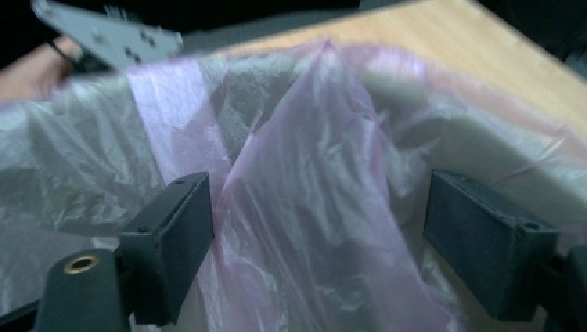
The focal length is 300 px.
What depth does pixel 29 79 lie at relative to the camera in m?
0.355

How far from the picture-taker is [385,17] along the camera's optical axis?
45.9 cm

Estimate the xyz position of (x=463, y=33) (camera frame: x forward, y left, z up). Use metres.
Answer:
(0.436, -0.248, 0.193)

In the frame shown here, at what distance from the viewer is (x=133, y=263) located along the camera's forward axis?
0.065m

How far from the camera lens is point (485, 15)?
460 millimetres

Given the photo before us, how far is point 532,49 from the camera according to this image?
41.6 cm

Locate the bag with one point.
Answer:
[305,208]

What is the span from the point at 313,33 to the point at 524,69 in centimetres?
28.5

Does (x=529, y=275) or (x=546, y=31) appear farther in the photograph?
(x=546, y=31)

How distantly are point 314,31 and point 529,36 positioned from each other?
1.379 metres

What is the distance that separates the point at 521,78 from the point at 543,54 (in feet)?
0.221

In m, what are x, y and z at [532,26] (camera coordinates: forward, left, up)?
(1.283, -1.027, 0.597)

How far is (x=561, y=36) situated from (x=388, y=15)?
1291 mm

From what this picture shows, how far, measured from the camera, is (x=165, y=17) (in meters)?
1.209

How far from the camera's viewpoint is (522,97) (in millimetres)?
366

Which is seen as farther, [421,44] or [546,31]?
[546,31]

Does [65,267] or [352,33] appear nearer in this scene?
[65,267]

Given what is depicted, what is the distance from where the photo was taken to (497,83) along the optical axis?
0.379 meters
